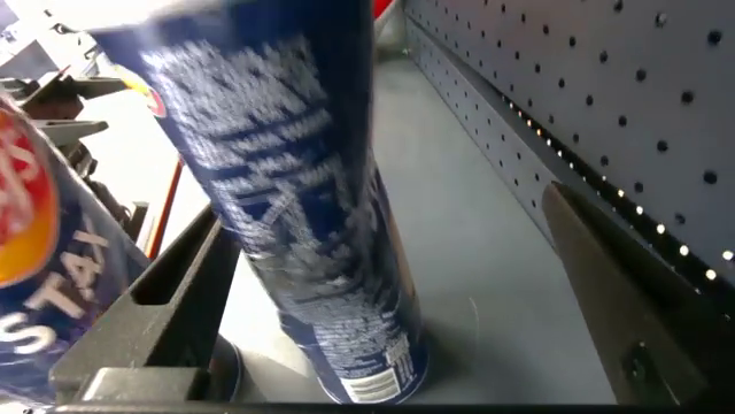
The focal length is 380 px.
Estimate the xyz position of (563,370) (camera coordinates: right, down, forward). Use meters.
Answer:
(0.106, 0.089, 0.200)

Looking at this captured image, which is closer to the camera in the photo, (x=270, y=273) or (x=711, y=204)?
(x=270, y=273)

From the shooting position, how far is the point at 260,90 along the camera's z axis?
0.235 ft

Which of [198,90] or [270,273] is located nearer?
[198,90]

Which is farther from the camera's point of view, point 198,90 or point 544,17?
point 544,17

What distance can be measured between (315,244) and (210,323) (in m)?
0.033

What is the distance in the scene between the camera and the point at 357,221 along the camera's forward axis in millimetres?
108

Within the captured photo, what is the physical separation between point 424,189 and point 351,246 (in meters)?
0.218

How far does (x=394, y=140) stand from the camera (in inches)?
14.90

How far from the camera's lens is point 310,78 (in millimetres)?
75

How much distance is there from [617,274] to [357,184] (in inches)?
2.53

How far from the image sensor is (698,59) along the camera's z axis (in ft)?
0.500

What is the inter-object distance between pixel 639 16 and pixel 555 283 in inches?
5.97

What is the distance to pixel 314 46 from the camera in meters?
0.071

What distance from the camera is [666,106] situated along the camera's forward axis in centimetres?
17.0

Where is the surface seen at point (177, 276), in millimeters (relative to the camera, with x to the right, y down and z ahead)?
(-45, 17, 90)

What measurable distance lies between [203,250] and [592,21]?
22.4 cm

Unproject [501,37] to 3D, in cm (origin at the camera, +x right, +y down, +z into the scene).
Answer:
(10.4, -12.9, 28.5)

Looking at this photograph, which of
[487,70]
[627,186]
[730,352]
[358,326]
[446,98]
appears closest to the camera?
[730,352]

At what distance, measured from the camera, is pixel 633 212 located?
0.201 meters

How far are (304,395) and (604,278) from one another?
0.178 meters

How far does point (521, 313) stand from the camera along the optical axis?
0.744 ft

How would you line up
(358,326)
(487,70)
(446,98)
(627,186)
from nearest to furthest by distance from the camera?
(358,326) < (627,186) < (487,70) < (446,98)
